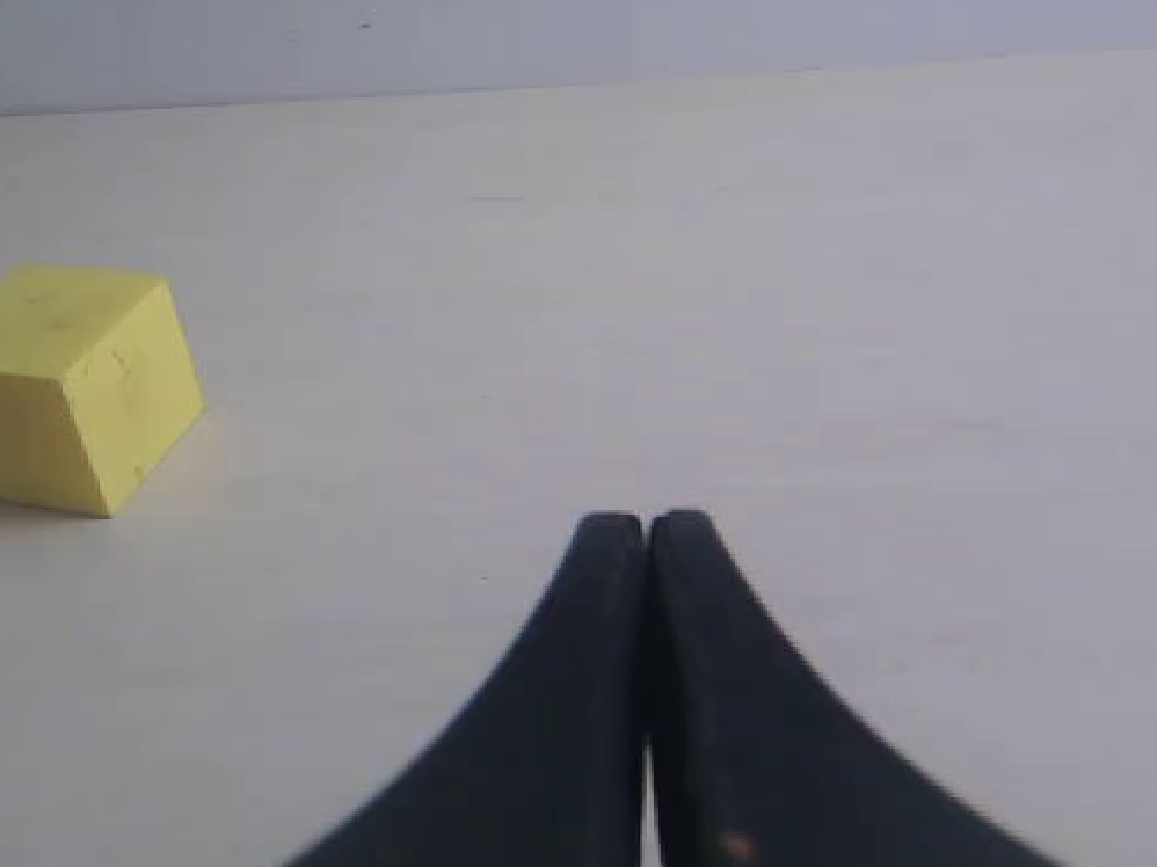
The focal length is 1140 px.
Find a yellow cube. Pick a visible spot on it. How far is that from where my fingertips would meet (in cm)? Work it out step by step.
Where the fingertips would meet: at (645, 599), depth ≈ 12.0 cm
Yellow cube: at (56, 385), depth ≈ 36.0 cm
Ahead = object depth - fingertip depth = 36.0 - 12.0 = 24.0 cm
Right of the fingertips ≈ -18.1 cm
Down from the fingertips ≈ 0.0 cm
Total distance = √(ahead² + right² + down²) = √(24.0² + (-18.1)² + 0.0²) = 30.1 cm
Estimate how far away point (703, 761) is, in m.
0.074
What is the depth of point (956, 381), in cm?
43.6
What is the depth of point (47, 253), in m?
0.539
